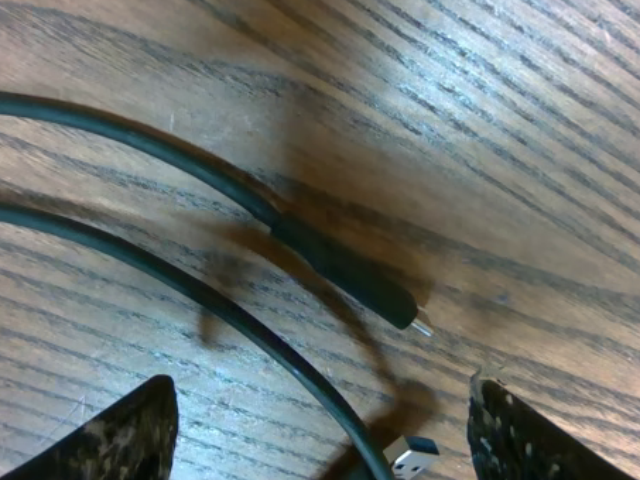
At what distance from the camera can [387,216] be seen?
10.1 cm

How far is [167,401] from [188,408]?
0.081 ft

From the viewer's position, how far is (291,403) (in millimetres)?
114

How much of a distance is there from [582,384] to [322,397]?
0.216 feet

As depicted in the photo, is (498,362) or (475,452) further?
(498,362)

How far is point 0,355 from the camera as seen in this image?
0.110 metres

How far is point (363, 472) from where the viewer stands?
0.389ft

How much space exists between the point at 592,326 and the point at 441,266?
0.042 meters

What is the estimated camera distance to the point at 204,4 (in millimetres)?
88

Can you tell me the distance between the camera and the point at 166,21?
89mm

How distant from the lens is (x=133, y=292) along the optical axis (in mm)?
106

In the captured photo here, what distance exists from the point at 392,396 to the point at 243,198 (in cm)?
6.1

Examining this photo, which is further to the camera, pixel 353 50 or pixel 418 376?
pixel 418 376

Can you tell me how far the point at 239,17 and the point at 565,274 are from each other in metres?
0.091

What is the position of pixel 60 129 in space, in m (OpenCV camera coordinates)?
(-0.054, -0.023, 0.095)

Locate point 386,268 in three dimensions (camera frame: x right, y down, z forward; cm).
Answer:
(1.5, 0.7, 10.4)

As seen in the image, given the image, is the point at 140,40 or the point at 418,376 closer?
the point at 140,40

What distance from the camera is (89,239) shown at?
100 mm

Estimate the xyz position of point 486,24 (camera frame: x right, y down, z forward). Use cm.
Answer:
(3.3, -4.3, 9.0)

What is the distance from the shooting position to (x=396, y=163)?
0.098 m

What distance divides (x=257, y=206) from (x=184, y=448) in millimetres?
67
